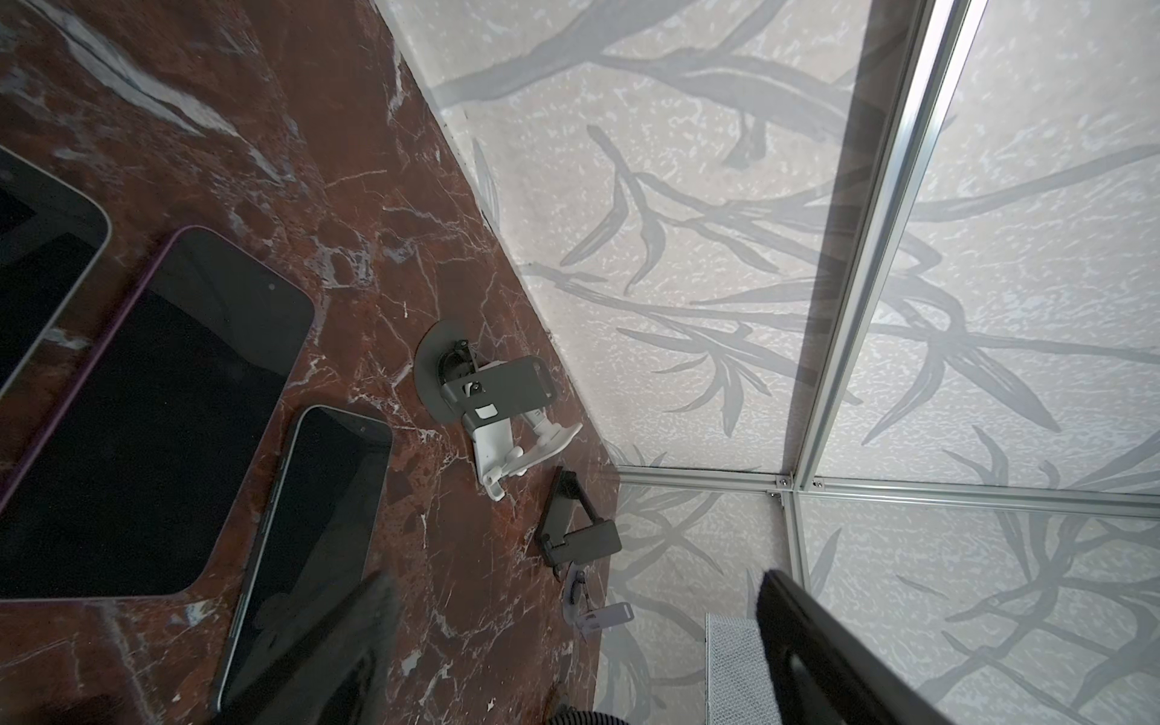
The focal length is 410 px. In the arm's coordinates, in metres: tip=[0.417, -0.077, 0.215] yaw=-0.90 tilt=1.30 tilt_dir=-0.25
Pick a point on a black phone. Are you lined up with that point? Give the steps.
Black phone: pixel (308, 560)
Going straight down, the gripper lands at: (89, 532)
Error right in the picture ≈ 0.094 m
Error up in the picture ≈ -0.034 m
Picture right, in the arm's axes = (cos(yaw), sin(yaw)) = (cos(-0.90), sin(-0.90)) = (0.622, -0.783)
Picture up, in the arm's axes = (-sin(yaw), cos(yaw)) = (0.783, 0.622)
Move = error right × picture right + error up × picture up = 0.094 × (0.622, -0.783) + (-0.034) × (0.783, 0.622) = (0.032, -0.095) m
New position = tip + move = (0.417, -0.077) + (0.032, -0.095) = (0.449, -0.172) m
Length of the move = √(0.032² + (-0.095)²) = 0.100 m
Lined up (within 0.02 m)? 0.100 ≥ 0.02, so no
